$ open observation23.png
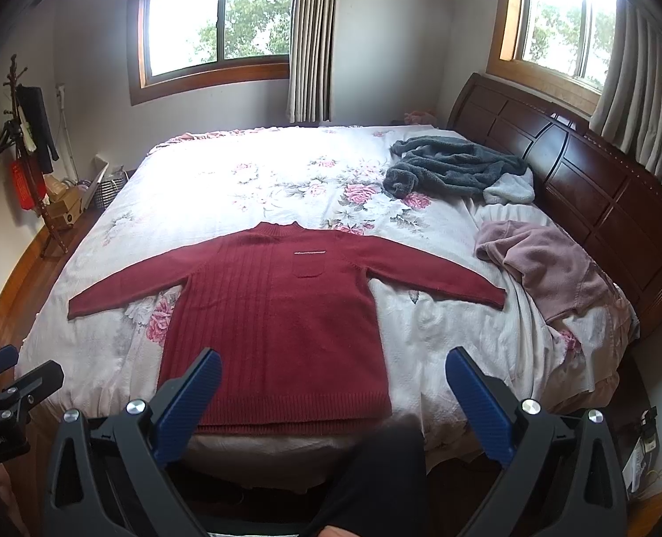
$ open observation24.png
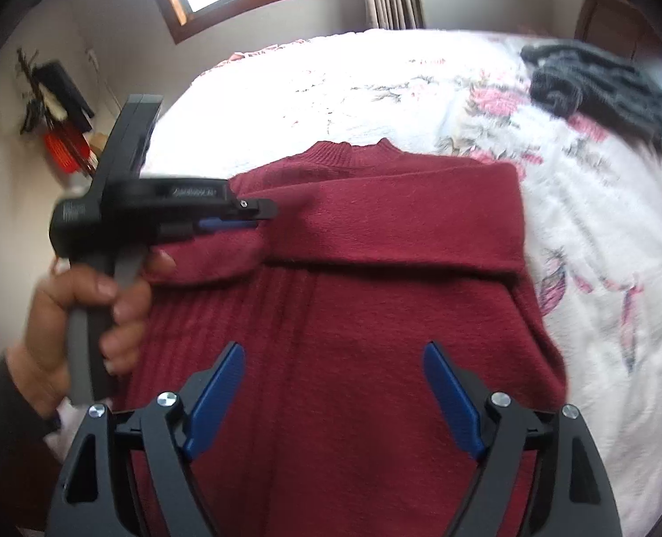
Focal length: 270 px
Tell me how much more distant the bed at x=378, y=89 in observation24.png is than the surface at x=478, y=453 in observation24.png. 417 millimeters.
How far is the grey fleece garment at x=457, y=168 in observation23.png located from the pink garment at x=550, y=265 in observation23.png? 556 millimeters.
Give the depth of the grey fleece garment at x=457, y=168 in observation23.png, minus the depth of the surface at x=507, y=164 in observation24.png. 709 millimeters.
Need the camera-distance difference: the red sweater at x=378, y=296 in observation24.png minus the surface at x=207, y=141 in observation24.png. -301 millimeters.
